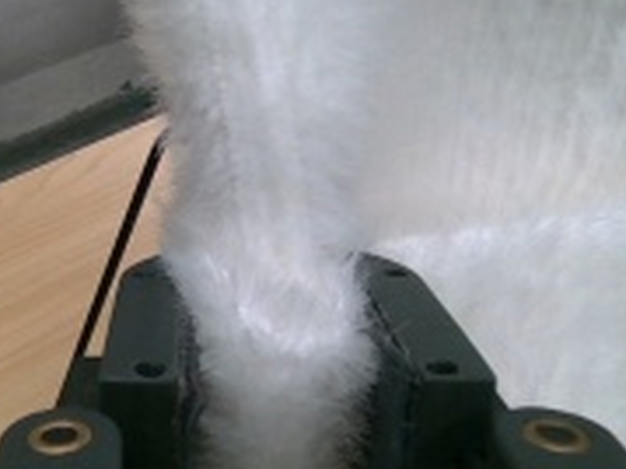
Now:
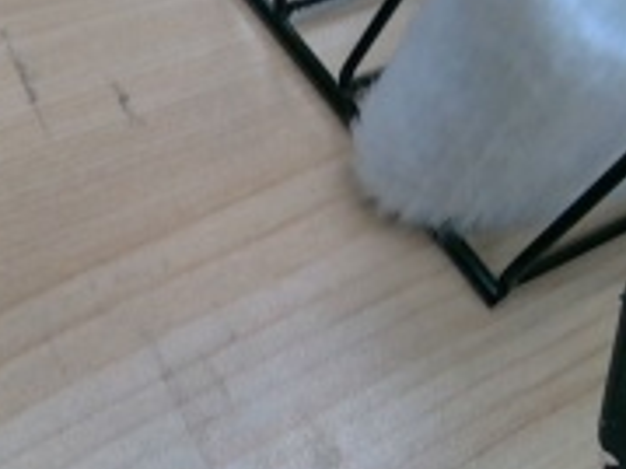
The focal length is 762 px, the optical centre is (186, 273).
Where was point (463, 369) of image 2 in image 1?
out of view
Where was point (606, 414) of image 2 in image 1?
on the gripper
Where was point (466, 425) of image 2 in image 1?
out of view
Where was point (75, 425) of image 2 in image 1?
out of view
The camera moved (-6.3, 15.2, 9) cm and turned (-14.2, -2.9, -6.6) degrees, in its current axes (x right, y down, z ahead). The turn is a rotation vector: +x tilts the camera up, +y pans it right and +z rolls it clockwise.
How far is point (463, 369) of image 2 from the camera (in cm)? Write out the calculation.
In image 1: out of view, so can't triangulate
Estimated depth ~ 15.9 cm
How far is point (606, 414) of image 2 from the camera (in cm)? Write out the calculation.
In image 1: it moves with the camera, so can't triangulate
Estimated depth ~ 9.6 cm
